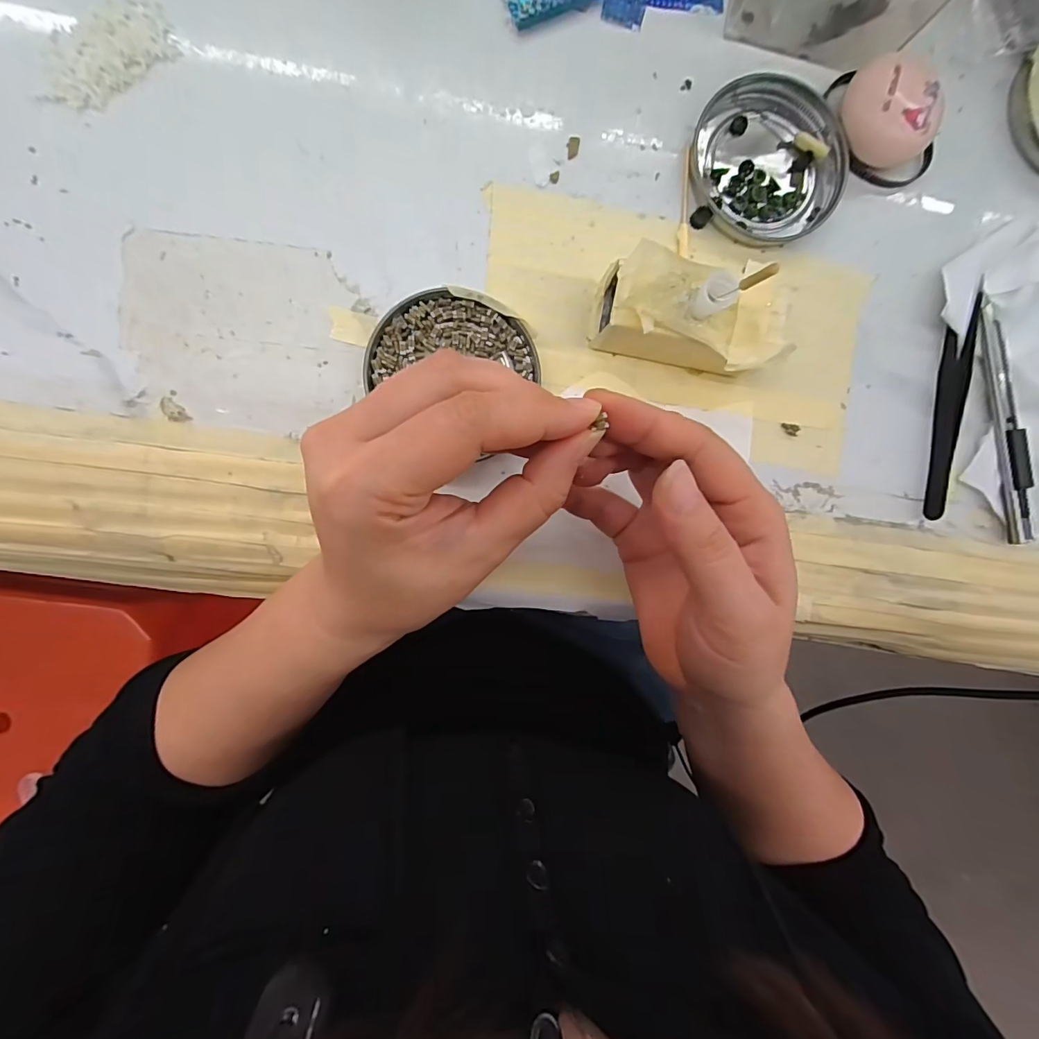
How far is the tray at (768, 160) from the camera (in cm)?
23.8
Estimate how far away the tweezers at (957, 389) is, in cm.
24.8
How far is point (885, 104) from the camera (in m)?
0.22
